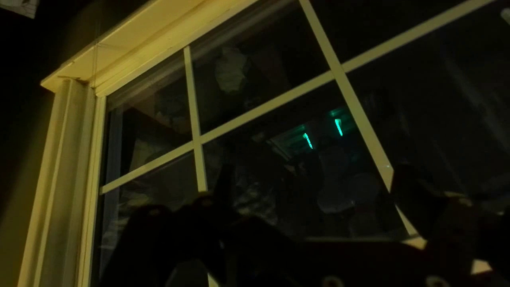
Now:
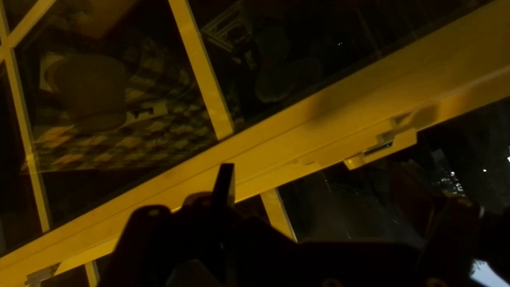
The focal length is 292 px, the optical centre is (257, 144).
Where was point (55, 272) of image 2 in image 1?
out of view
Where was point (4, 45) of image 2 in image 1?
[195, 142]
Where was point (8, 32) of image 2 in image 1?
[199, 134]
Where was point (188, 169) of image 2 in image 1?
hidden
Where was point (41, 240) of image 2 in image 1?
out of view
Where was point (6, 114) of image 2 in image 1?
[181, 192]
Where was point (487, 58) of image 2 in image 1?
out of view
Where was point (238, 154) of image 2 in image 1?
hidden
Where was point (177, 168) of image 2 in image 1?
hidden
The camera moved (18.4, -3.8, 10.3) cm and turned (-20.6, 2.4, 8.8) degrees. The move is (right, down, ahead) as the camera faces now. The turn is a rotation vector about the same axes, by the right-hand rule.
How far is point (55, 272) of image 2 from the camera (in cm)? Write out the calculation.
Match in image 1: out of view, so can't triangulate
Depth by eye ≈ 37.5 cm
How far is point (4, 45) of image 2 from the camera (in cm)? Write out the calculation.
Match in image 1: (195, 142)
Lens distortion: small
Corrected for the turn = (195, 142) rotated by (20.6, -2.4, -8.8) degrees = (169, 43)
Parallax in x = 169 - 4 = 165 px
Pixels from centre = 169 - 257 = -88 px
Depth = (focal length * move right - pixels from centre * move ahead) / parallax = (292 * 18.4 - (-88) * 10.3) / 165 = (5372.8 - (-906.4)) / 165 = 6279.2 / 165 = 38.1 cm
